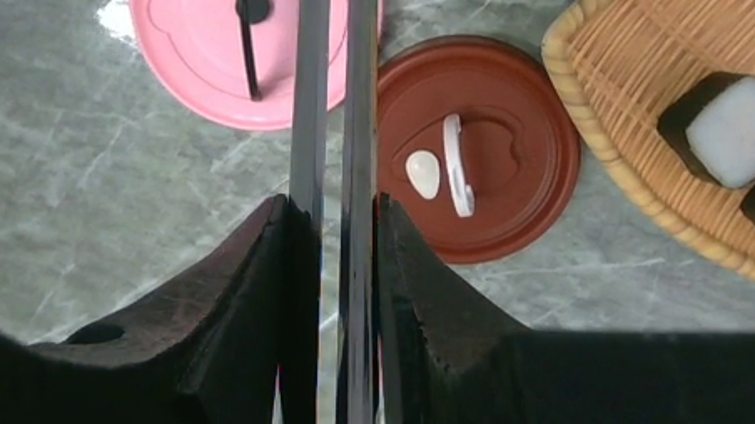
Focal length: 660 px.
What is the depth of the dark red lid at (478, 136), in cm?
33.3
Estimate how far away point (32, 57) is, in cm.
34.8
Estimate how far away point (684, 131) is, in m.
0.286
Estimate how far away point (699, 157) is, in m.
0.286
